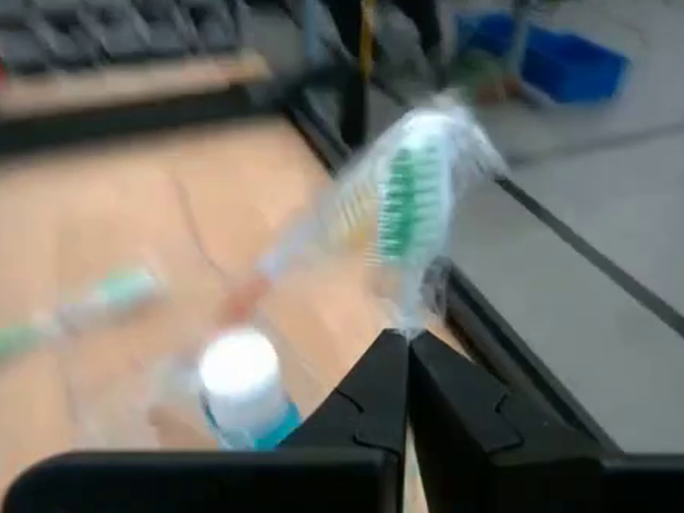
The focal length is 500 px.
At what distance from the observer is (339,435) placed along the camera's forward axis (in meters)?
0.06

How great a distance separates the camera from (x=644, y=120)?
240.8cm

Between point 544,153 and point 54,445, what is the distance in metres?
2.25

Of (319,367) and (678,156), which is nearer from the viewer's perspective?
(319,367)

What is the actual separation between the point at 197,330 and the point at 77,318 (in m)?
0.07

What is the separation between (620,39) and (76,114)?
3907 millimetres

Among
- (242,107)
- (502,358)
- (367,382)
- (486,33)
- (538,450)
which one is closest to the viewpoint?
(538,450)

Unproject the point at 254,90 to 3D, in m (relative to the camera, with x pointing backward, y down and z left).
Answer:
(-0.470, -0.156, 0.081)

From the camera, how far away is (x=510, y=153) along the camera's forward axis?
2159 millimetres

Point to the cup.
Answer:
(238,387)

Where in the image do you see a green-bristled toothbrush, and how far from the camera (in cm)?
[402, 191], 10.5 cm

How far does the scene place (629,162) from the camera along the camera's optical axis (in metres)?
2.10

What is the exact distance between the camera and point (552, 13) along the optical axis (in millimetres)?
3532

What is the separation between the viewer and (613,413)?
1.16 meters

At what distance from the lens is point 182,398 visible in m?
0.24

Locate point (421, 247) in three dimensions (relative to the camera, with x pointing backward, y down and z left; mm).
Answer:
(-103, -2, -17)

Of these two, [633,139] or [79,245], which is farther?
[633,139]

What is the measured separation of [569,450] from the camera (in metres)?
0.06

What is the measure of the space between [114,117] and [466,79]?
2522 mm
